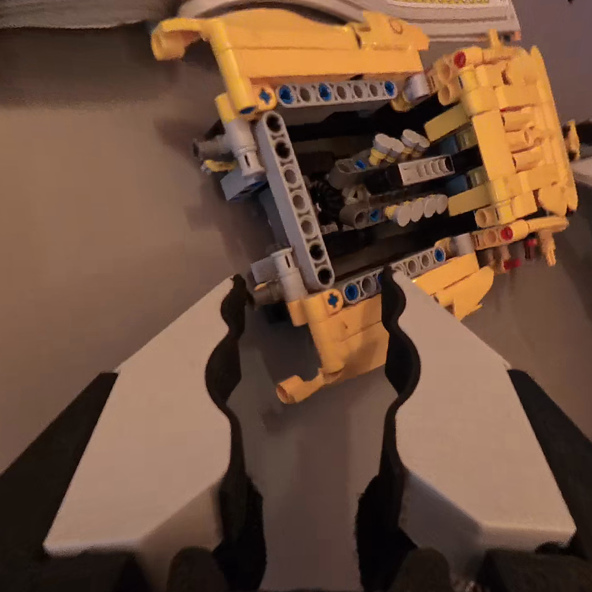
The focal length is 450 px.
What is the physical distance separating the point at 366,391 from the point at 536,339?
0.485 ft

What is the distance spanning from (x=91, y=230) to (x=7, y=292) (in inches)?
1.18

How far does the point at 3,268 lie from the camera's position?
13.4 cm

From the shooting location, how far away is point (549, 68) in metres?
0.330

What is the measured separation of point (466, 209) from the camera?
181 millimetres

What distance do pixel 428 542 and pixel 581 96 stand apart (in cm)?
40.4

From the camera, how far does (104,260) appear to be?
149mm

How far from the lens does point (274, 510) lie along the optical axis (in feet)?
0.553

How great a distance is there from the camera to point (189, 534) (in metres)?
0.066

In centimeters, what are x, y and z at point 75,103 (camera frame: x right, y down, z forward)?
(-6.9, -6.1, 15.1)

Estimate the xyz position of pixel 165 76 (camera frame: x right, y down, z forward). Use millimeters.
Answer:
(-46, -78, 168)

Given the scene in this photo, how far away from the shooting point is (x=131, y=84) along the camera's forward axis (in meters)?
0.161

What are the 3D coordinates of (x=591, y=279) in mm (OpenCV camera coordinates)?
(226, -12, 330)

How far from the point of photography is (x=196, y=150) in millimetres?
149

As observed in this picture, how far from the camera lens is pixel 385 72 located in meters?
0.163
